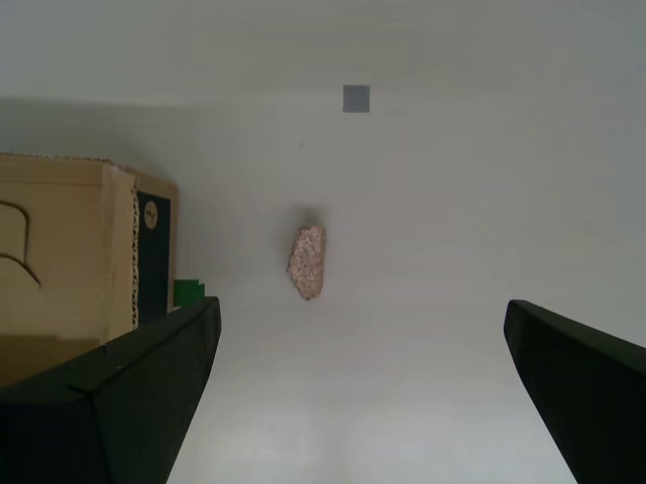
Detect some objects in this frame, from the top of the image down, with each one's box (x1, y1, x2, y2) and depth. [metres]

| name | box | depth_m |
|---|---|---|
| gray square | [343, 85, 370, 113] | 0.367 |
| brown cardboard box | [0, 153, 177, 386] | 0.355 |
| green block | [174, 279, 205, 307] | 0.368 |

